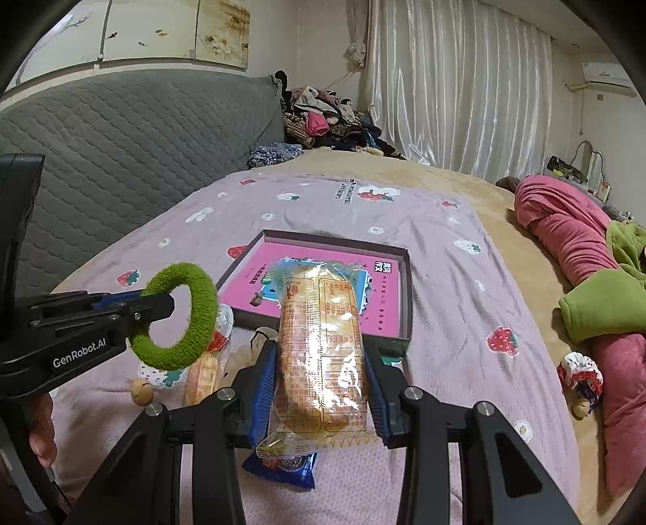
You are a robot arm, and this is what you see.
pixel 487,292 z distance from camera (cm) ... 41
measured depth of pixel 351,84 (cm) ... 197
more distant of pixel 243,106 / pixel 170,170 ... pixel 243,106
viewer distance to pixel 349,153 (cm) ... 147
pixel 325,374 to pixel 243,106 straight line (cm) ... 147
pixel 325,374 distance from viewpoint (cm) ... 10
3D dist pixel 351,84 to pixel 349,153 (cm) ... 133
